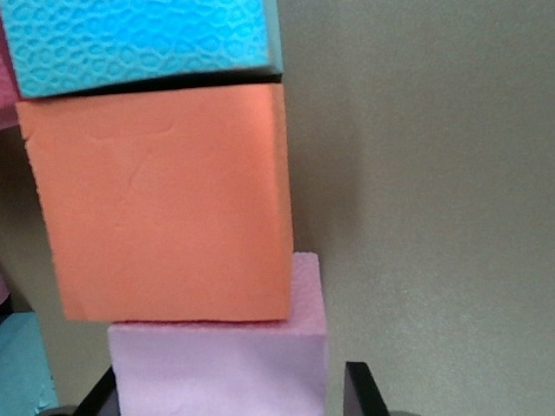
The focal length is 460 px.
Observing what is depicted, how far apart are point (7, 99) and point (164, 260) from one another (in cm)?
5.3

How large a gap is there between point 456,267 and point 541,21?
0.09 meters

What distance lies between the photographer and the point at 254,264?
0.374 ft

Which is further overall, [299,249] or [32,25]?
[299,249]

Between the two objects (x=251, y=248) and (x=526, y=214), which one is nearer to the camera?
(x=251, y=248)

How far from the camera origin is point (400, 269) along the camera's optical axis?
17.4cm

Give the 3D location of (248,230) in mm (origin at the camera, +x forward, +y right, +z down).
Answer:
(112, -7, 6)

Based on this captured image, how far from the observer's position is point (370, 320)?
180 millimetres

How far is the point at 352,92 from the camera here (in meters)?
0.16

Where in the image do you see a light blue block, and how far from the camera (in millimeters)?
[133, 11], 99 millimeters

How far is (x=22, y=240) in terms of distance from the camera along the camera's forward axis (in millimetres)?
179

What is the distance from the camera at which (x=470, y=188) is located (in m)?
0.17

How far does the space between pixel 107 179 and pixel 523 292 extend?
0.508ft

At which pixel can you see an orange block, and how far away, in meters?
(168,212), 0.112 meters

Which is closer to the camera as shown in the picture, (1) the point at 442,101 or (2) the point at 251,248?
(2) the point at 251,248

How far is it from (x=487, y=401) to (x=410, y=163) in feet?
0.35

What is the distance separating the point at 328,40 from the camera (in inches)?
6.10

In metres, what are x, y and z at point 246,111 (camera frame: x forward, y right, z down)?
(0.105, -0.007, -0.022)

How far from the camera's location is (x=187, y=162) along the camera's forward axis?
10.8 cm
